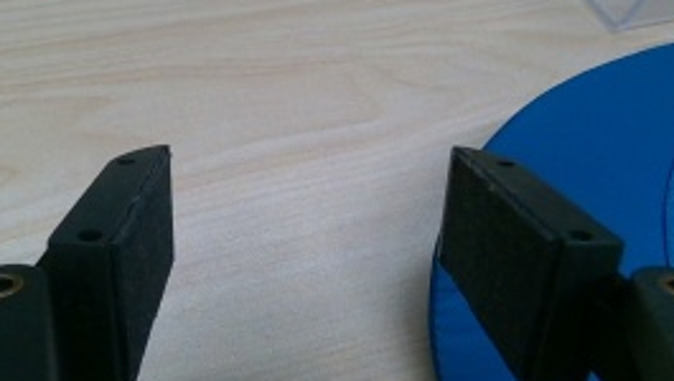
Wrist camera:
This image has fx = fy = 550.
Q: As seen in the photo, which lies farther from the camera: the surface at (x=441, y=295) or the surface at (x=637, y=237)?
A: the surface at (x=637, y=237)
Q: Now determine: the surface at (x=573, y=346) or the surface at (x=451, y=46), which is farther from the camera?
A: the surface at (x=451, y=46)
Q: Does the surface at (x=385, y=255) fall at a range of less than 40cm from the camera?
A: yes
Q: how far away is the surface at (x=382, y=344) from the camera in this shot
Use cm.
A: roughly 14.3cm
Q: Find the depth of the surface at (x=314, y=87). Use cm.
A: roughly 18.8cm
